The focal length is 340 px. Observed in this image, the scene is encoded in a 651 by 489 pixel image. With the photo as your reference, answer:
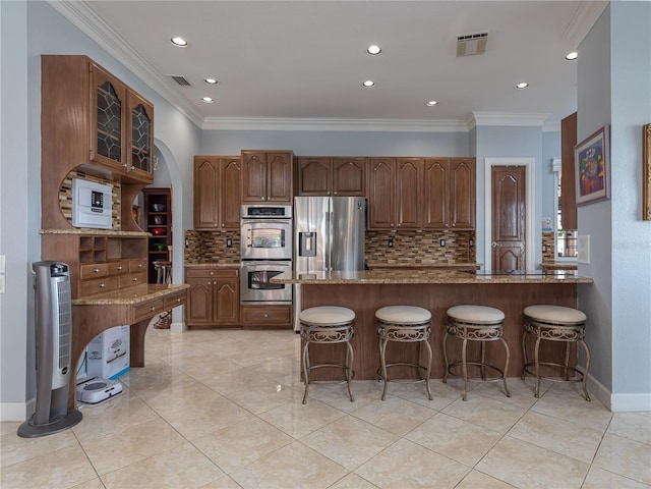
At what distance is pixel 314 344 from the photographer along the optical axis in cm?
286

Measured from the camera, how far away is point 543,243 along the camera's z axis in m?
5.28

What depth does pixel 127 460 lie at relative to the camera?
1831mm

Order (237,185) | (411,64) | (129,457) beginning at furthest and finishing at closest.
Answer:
(237,185) → (411,64) → (129,457)

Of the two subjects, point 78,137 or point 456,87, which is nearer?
point 78,137

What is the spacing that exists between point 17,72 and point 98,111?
476 millimetres

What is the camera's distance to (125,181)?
3070mm

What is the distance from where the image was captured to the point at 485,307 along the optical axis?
270 cm

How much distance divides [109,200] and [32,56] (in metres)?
1.04

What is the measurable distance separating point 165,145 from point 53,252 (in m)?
2.16

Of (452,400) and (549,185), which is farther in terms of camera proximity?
(549,185)

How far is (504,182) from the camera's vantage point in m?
4.90

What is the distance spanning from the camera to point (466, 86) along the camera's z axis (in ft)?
13.0

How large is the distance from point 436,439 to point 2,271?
9.61 ft

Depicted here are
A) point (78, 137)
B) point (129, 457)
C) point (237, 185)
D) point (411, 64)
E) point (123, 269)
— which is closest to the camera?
point (129, 457)

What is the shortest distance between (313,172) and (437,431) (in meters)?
3.65

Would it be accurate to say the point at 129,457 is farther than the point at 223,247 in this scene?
No

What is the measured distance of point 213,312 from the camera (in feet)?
15.2

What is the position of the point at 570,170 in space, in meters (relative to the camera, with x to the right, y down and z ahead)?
(2.27, -0.68, 3.15)

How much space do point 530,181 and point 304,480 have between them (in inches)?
191

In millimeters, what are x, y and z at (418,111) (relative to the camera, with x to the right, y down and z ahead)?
(1303, -1858, 4746)

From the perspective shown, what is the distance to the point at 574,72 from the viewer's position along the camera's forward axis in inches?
143

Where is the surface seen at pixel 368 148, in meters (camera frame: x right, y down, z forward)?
(0.66, -1.46, 5.14)
